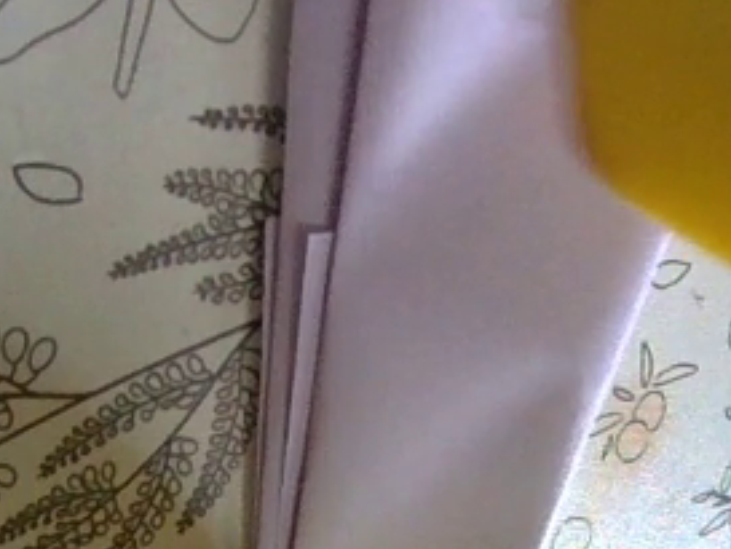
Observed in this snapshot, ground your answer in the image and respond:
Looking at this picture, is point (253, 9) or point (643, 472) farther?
point (643, 472)

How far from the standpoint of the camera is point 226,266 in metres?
0.09

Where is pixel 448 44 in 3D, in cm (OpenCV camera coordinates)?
(0.7, -1.9, 8.9)

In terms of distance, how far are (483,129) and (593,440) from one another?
4.1 cm

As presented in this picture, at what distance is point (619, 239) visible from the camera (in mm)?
104

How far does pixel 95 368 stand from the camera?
80 millimetres

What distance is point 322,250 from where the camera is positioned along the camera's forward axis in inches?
3.50

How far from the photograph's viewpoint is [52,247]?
7.7 centimetres

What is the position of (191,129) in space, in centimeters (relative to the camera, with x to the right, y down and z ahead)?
(-1.4, -1.1, 8.1)

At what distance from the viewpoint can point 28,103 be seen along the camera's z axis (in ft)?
0.24

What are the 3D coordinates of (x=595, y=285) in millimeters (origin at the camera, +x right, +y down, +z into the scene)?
(22, 1, 104)

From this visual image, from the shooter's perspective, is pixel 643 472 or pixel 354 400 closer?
pixel 354 400

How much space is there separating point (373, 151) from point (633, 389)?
47 millimetres

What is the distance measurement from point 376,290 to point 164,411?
2.1cm

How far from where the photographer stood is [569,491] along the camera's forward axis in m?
0.12

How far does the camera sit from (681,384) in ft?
0.40

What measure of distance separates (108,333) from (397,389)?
28 mm

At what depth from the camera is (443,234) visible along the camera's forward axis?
0.09m

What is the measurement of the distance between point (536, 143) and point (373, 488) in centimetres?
3.5
